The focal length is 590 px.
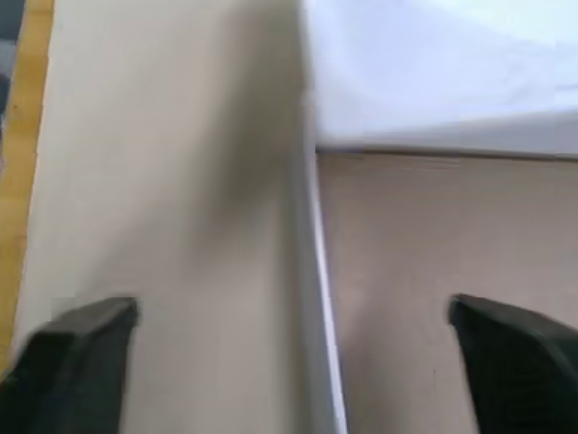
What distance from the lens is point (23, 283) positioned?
0.125 meters

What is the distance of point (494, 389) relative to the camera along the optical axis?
0.083 m

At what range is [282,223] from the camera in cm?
14.4

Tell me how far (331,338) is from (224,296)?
27 mm

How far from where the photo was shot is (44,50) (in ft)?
0.524

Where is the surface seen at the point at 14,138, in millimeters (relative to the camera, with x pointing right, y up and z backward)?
(-65, 19, -139)

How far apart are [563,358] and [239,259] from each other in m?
0.082

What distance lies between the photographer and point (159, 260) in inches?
5.42

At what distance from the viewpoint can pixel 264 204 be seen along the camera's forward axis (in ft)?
0.483

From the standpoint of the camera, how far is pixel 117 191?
5.80 inches

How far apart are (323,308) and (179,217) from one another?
0.146 feet

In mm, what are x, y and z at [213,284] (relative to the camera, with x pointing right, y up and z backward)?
(-17, -16, -134)

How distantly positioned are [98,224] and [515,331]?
0.327 ft

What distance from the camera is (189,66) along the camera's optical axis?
174 millimetres

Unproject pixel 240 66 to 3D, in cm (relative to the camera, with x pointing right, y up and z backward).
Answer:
(-1.4, 4.3, -17.4)

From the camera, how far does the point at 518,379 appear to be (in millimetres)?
76

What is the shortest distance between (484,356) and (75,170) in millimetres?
108
